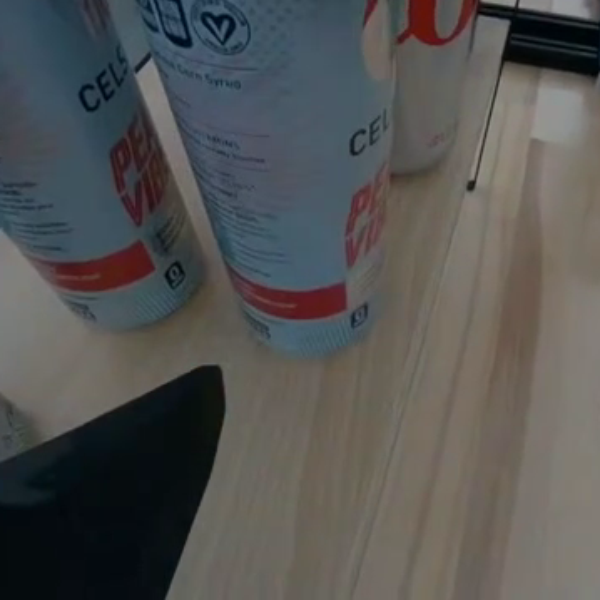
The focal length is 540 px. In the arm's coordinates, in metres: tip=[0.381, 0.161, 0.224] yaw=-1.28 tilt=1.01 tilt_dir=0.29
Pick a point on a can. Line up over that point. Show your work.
Can: at (4, 72)
Spot straight below the gripper: below the image
Error right in the image ≈ -0.094 m
Error up in the image ≈ 0.064 m
Image right, in the arm's axes = (cos(yaw), sin(yaw)) = (cos(-1.28), sin(-1.28)) = (0.287, -0.958)
Image up, in the arm's axes = (-sin(yaw), cos(yaw)) = (0.958, 0.287)
Move = error right · image right + error up · image up = -0.094 · (0.287, -0.958) + 0.064 · (0.958, 0.287) = (0.034, 0.108) m
New position = tip + move = (0.381, 0.161) + (0.034, 0.108) = (0.415, 0.269) m
Distance to move = √(0.034² + 0.108²) = 0.113 m
Lined up already (within 0.02 m)? 0.113 ≥ 0.02, so no
